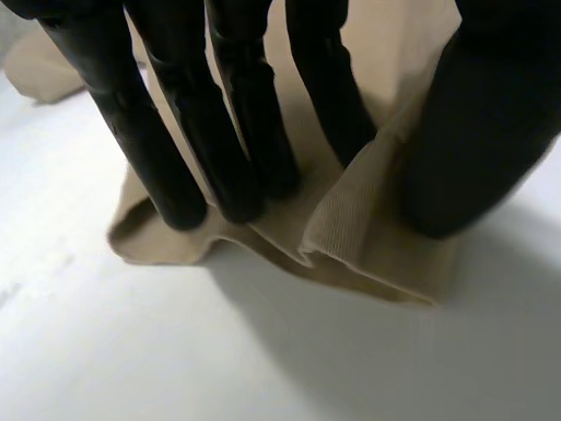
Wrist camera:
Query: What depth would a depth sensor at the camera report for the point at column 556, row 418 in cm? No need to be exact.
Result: 13
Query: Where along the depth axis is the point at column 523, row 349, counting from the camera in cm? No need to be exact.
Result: 15
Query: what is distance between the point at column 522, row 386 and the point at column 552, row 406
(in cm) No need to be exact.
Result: 1
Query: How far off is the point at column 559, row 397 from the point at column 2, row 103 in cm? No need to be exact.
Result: 68
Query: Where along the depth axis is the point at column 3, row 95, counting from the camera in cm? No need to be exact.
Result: 61
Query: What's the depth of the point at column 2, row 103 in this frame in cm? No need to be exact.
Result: 59
